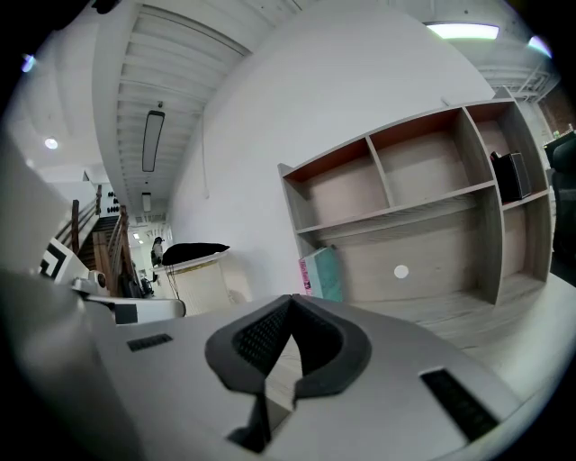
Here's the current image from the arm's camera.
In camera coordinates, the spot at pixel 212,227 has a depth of 118.3 cm.
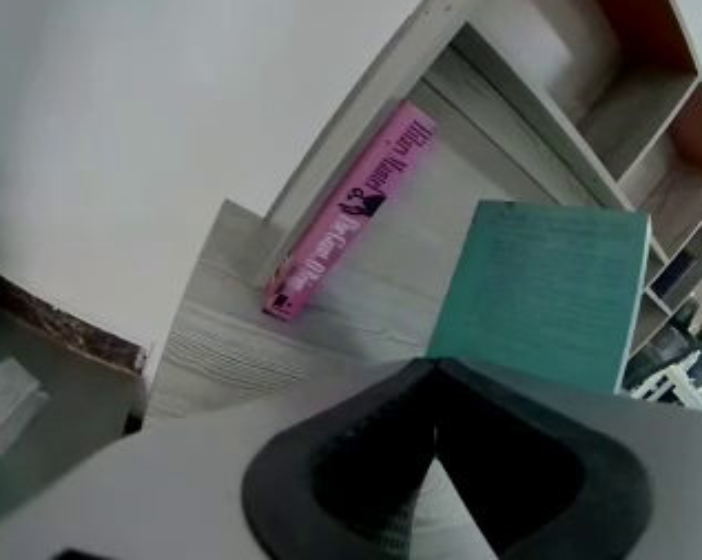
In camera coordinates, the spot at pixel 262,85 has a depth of 34.6 cm.
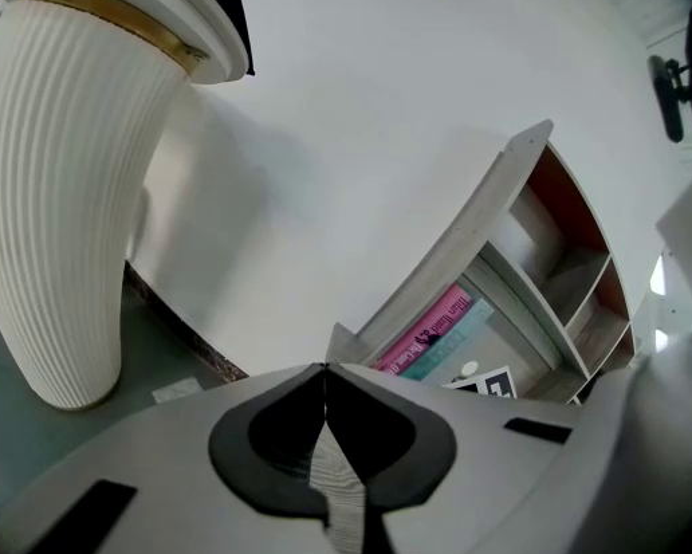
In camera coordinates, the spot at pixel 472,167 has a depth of 37.0 cm.
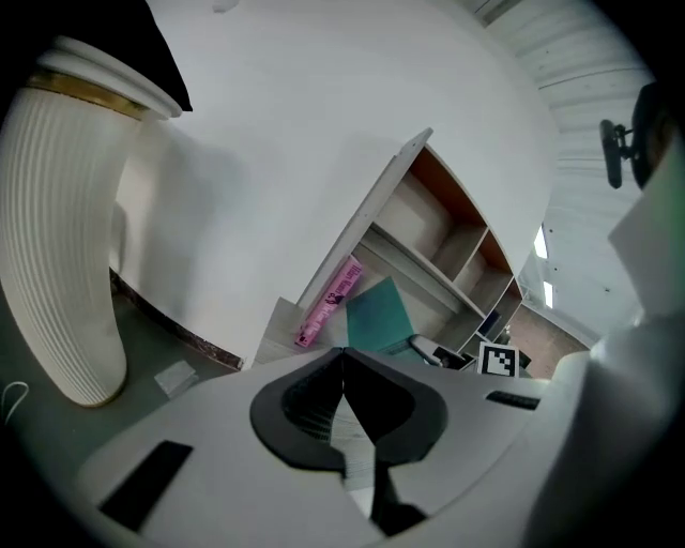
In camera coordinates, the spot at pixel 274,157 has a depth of 35.9 cm.
